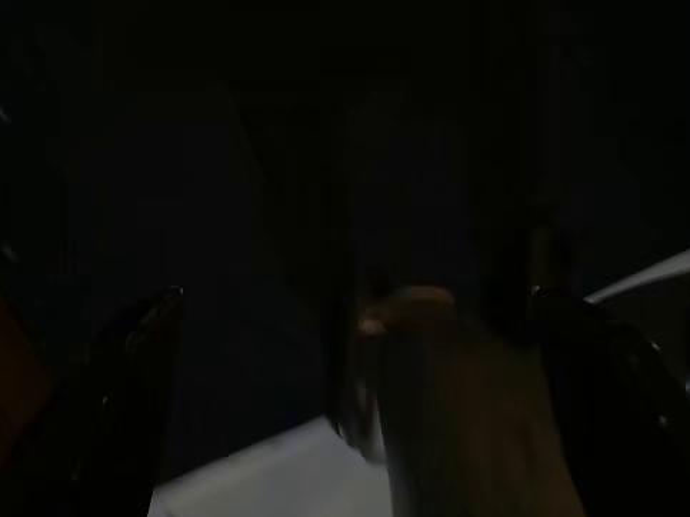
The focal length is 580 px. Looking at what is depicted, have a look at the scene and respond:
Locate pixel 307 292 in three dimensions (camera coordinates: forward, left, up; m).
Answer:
(0.640, 0.041, -0.037)

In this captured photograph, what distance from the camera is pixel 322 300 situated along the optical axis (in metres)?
0.643

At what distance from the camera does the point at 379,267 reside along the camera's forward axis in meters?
0.646

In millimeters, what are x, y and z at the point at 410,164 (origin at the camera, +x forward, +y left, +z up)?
(633, -71, 102)

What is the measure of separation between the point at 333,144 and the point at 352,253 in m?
0.119

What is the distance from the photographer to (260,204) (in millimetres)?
615

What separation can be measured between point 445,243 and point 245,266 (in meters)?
0.223

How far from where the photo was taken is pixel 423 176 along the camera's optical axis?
0.638 meters

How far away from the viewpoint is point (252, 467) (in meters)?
0.677

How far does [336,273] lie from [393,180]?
119mm

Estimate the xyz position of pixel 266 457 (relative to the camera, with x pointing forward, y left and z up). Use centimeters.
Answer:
(67.7, 9.1, -23.2)

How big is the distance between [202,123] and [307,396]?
321mm

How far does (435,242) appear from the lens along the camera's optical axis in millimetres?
653

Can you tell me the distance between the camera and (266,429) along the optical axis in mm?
666

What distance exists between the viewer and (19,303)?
60.1 cm

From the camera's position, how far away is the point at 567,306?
0.102m
